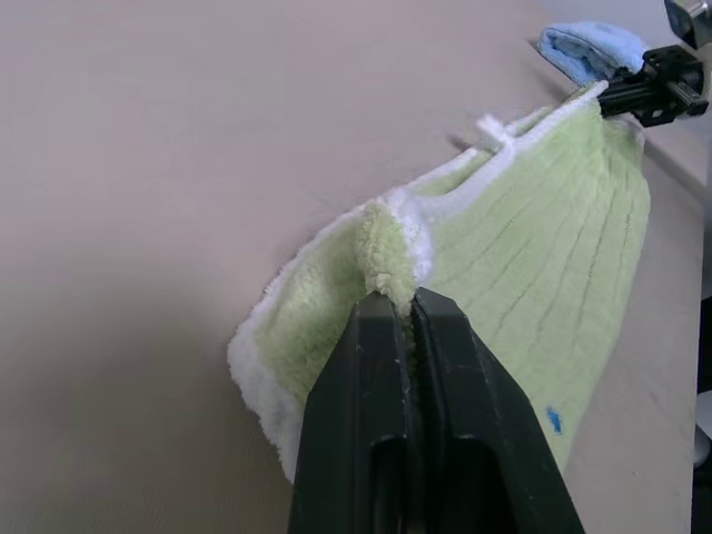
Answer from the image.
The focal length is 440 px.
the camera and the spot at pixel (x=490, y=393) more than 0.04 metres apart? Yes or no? Yes.
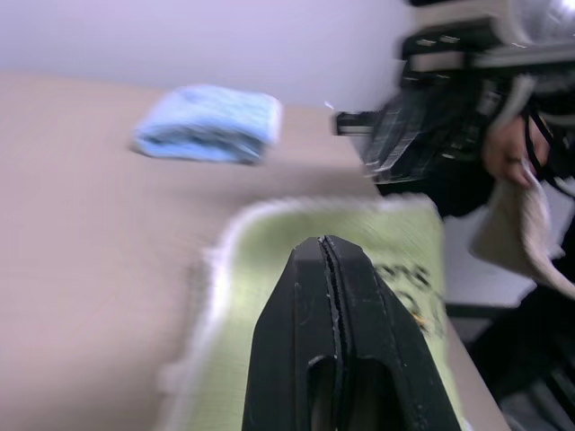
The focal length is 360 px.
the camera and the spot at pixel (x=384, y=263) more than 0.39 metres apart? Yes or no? No.
